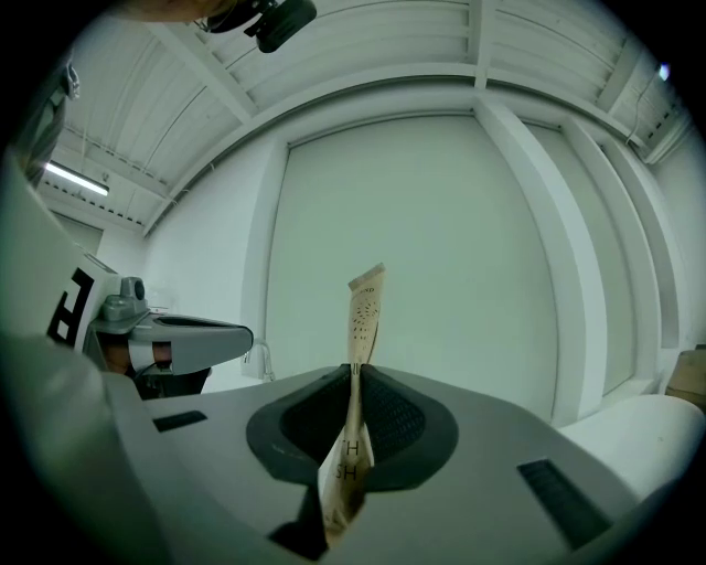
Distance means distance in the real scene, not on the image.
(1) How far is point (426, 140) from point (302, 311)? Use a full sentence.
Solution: The segment joining point (426, 140) and point (302, 311) has a length of 129.8 cm.
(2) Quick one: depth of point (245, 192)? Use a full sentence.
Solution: From where the picture was taken, point (245, 192) is about 92.5 cm away.
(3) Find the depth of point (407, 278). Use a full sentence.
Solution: The distance between the camera and point (407, 278) comes out to 71.5 cm.
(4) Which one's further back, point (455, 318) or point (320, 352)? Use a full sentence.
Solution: Of point (455, 318) and point (320, 352), the more remote from the camera is point (320, 352).
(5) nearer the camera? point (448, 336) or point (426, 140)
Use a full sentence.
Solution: Looking at point (448, 336) and point (426, 140), what sits nearer the lens is point (448, 336).
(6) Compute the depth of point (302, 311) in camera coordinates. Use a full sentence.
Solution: In camera coordinates, point (302, 311) has a depth of 81.5 cm.
